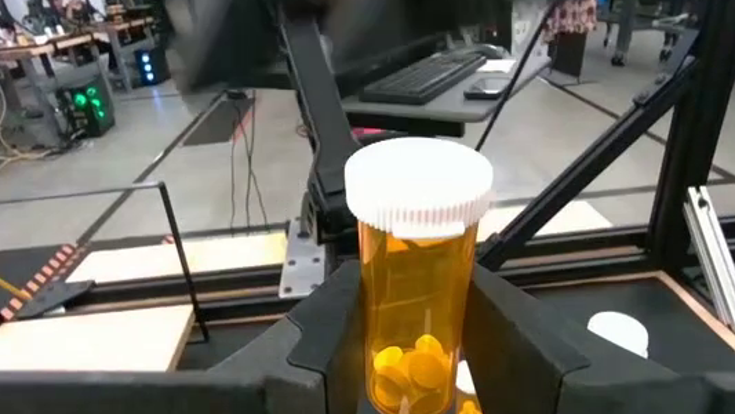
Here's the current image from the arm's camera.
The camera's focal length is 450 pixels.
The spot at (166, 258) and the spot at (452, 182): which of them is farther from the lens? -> Of the pair the spot at (166, 258) and the spot at (452, 182), the one farther out is the spot at (166, 258).
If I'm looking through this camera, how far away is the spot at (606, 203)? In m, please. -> The range from the camera to the spot at (606, 203) is 2.4 m.
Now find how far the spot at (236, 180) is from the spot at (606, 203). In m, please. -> The straight-line distance between the spot at (606, 203) and the spot at (236, 180) is 2.2 m.
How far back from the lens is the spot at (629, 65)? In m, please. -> The range from the camera to the spot at (629, 65) is 4.8 m.
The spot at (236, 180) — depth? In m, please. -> Relative to the camera, the spot at (236, 180) sits at a depth of 3.0 m.
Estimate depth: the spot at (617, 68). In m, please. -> Along the camera's viewing axis, the spot at (617, 68) is 4.7 m out.
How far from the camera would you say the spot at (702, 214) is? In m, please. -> The distance from the camera to the spot at (702, 214) is 0.5 m.
